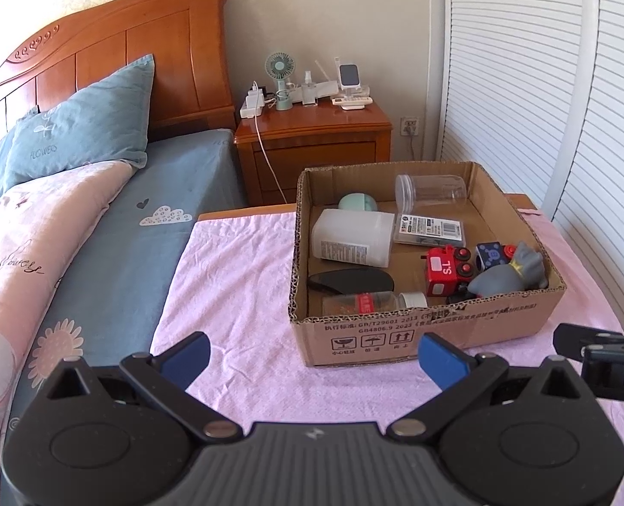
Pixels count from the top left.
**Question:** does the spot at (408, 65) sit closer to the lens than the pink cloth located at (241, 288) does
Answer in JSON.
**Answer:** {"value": false}

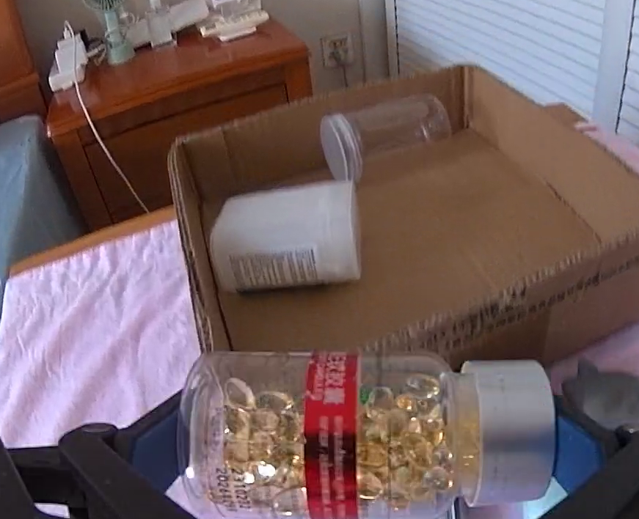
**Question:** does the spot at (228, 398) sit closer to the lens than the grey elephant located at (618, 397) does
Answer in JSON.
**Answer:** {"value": true}

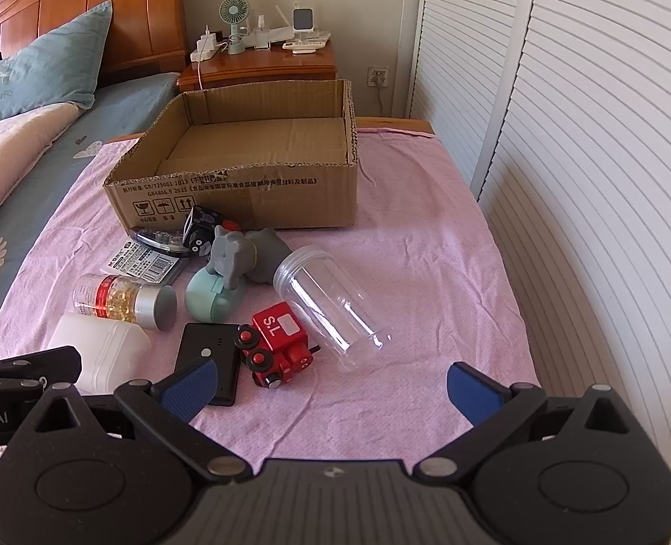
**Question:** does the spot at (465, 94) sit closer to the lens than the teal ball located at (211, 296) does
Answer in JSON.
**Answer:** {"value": false}

